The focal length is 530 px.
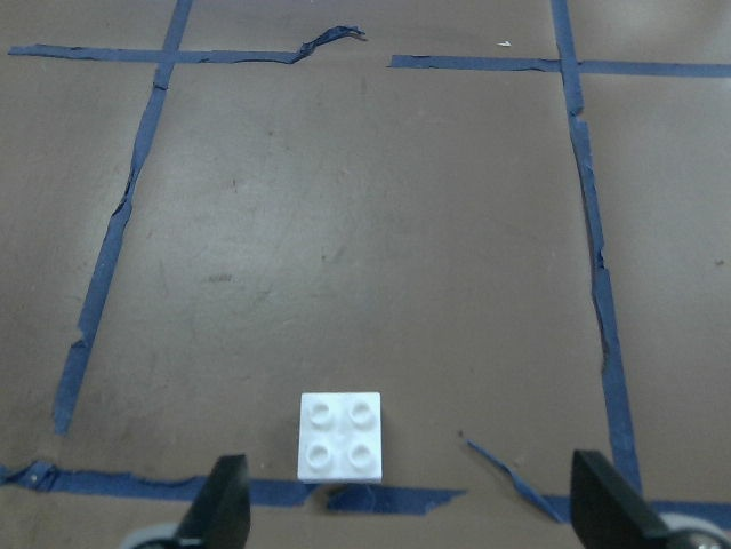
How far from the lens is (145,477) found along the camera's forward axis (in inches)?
8.62

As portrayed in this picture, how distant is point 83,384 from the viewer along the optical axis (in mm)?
237

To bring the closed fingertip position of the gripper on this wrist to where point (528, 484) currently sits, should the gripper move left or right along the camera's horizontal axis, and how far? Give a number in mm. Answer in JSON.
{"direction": "right", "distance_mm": 53}

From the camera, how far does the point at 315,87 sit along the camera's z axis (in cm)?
30.8

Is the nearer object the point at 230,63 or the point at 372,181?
the point at 372,181

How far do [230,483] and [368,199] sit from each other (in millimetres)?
174

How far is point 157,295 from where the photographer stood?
25.5 cm

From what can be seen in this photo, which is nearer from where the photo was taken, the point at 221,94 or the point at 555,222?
the point at 555,222

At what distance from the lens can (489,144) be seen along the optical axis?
0.29m

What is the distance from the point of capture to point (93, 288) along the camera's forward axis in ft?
0.84

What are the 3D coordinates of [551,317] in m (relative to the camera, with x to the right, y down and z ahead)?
(0.085, 0.020, 0.246)

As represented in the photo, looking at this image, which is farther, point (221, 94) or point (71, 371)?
point (221, 94)

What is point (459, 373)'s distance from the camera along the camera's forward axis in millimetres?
235

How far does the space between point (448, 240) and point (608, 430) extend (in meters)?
0.11

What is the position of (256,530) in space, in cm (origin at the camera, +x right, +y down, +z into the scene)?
(-4.4, 10.1, 21.0)

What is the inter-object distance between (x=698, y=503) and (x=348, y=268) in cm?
17.6

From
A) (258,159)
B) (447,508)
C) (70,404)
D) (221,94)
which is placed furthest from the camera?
(221,94)

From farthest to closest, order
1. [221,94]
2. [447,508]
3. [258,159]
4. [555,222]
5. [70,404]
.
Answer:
[221,94] > [258,159] > [555,222] > [70,404] > [447,508]

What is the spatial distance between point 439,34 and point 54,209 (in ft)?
0.79

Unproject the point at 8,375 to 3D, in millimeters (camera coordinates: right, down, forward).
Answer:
(-162, 46, 239)

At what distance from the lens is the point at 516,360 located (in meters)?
0.24

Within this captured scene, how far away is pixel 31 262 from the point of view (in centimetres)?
26.4

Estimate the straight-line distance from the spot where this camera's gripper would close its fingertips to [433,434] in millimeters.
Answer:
67

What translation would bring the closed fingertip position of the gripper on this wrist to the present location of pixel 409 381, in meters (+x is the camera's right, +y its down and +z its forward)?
(0.007, -0.011, 0.074)

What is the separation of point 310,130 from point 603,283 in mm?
172

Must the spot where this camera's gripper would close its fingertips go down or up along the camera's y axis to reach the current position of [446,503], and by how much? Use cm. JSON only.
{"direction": "down", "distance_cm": 3.4}
